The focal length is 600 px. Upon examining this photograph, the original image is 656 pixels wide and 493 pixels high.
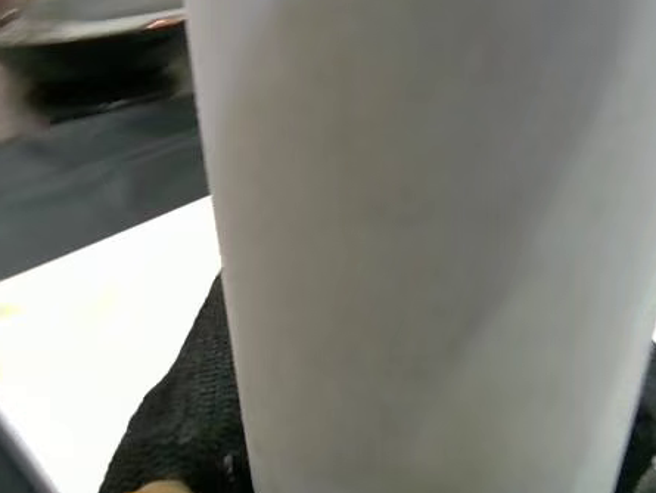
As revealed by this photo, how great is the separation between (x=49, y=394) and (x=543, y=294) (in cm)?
26.0

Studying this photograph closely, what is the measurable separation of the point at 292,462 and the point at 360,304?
17mm

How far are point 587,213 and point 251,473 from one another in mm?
42

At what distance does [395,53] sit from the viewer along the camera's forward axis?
4.7cm

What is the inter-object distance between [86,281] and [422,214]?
31.4cm

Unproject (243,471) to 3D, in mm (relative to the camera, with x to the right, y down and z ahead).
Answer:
(-9, 23, 62)

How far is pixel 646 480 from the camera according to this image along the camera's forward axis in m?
0.062

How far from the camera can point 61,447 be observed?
24.1 cm

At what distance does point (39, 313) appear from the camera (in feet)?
1.009

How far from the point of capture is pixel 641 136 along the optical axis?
1.92 inches

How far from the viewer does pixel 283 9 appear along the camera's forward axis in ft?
0.156

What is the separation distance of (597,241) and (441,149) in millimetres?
17

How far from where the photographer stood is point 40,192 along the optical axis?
1.657ft

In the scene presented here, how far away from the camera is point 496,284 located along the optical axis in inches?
2.10

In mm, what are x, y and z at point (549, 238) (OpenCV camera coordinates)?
(19, -1, 52)

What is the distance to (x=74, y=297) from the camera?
0.318 metres

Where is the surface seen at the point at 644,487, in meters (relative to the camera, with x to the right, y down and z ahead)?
(0.033, 0.025, 0.062)
